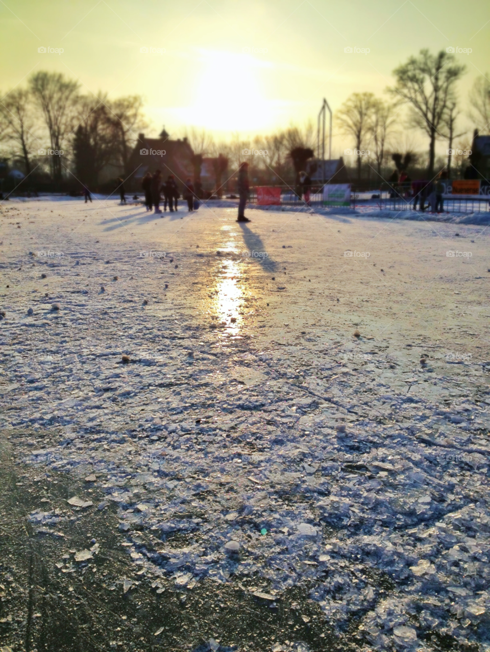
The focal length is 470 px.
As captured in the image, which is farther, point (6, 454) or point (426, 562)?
point (6, 454)

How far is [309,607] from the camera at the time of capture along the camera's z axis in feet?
5.47

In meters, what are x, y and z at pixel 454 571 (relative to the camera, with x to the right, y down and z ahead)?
(0.79, 0.93, 1.79)

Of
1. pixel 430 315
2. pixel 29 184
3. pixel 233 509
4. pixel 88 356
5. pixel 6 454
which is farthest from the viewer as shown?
pixel 29 184

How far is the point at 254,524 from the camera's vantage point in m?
2.05

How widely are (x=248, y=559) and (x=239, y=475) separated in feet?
1.79

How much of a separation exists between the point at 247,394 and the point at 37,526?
156 centimetres

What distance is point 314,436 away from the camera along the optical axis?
2.72 meters

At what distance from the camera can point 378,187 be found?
42.1 m

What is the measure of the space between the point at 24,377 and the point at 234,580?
244 centimetres

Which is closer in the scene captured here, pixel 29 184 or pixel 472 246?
pixel 472 246

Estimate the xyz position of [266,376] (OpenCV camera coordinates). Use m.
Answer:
(0.16, 0.38, 3.52)

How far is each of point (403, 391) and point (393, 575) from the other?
5.41 feet

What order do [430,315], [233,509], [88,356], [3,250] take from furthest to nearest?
[3,250] > [430,315] > [88,356] > [233,509]

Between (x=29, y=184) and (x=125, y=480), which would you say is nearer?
(x=125, y=480)

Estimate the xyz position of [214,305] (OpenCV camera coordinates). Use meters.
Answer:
(-0.37, -0.25, 5.64)

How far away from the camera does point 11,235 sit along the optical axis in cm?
1363

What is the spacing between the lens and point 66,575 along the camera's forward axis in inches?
70.7

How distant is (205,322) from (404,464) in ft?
9.38

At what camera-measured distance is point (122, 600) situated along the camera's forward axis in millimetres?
1700

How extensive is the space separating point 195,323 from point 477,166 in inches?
1641

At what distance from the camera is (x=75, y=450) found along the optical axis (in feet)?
8.49

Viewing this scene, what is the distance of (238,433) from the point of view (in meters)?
2.76
